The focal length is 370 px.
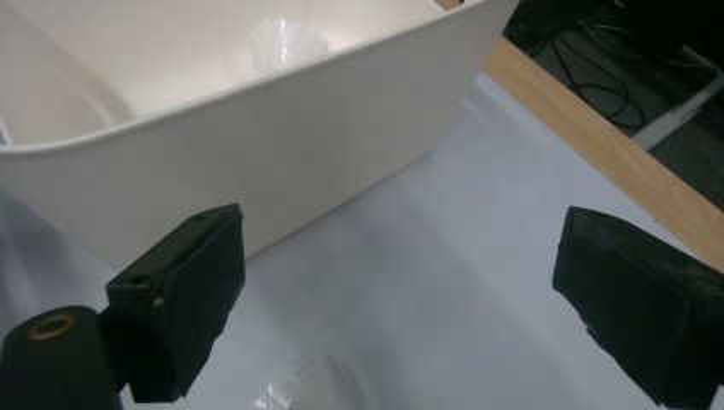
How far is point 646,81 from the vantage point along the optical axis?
148.6 centimetres

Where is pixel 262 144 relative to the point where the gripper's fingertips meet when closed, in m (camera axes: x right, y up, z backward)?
(-0.046, 0.029, -0.026)

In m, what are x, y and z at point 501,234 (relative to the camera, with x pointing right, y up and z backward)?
(0.103, -0.022, -0.274)

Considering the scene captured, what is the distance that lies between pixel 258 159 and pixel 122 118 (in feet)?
0.610

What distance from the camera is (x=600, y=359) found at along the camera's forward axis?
0.237 metres

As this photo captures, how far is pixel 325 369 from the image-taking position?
21.0cm

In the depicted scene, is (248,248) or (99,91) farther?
(99,91)

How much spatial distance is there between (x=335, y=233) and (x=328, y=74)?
14.1 centimetres

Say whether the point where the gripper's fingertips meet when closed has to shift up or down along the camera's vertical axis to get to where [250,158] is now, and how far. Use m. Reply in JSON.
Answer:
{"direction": "up", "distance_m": 0.024}

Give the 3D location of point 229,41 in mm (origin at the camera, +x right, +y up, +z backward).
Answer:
(-107, 133, -302)

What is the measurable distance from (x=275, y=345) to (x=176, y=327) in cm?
16.1

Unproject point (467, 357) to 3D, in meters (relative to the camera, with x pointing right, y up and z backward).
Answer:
(0.064, -0.093, -0.225)

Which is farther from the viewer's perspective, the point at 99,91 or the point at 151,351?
the point at 99,91

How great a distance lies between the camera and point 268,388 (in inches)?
7.89

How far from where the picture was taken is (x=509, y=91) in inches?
15.42

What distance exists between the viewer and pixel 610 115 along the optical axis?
1.352m

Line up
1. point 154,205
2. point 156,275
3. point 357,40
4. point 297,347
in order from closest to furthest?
point 156,275
point 154,205
point 297,347
point 357,40

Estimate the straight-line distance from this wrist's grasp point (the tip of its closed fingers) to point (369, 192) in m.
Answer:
0.163

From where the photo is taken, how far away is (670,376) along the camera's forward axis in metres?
0.062

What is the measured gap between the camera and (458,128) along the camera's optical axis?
1.056ft

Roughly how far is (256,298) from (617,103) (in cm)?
161.7

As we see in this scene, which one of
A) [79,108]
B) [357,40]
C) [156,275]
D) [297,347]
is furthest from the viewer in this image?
[357,40]

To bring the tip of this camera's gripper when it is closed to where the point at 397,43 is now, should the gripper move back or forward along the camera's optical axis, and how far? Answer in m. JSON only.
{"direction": "forward", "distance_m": 0.027}

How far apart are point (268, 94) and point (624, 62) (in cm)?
188.9

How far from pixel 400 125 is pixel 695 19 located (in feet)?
5.100

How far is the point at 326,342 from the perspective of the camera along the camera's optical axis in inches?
8.55

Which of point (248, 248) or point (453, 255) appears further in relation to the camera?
point (453, 255)
